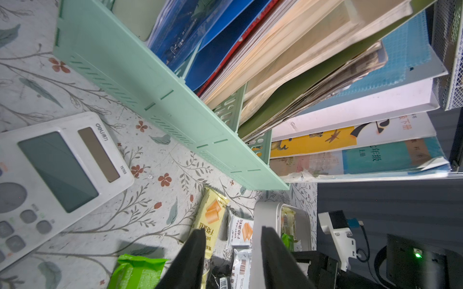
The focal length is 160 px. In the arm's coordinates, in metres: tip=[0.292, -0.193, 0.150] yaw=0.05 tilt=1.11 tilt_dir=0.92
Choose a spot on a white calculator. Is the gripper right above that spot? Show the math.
White calculator: at (50, 174)
Going straight down, the gripper lands at: (132, 217)
Offset right in the image ≈ -0.069 m
Offset up in the image ≈ 0.037 m
Image right, in the arm's axes = (cos(yaw), sin(yaw)) = (cos(0.05), sin(0.05)) = (0.999, 0.050)
Image up, in the arm's axes = (-sin(yaw), cos(yaw)) = (-0.050, 0.999)
Move = offset right × image right + offset up × image up = -0.069 × (0.999, 0.050) + 0.037 × (-0.050, 0.999) = (-0.071, 0.034) m
Target = tip + move = (0.292, -0.193) + (-0.071, 0.034) = (0.221, -0.159) m
Length of the move = √((-0.071)² + 0.034²) = 0.079 m
Lined up (within 0.02 m)? 0.079 ≥ 0.02, so no
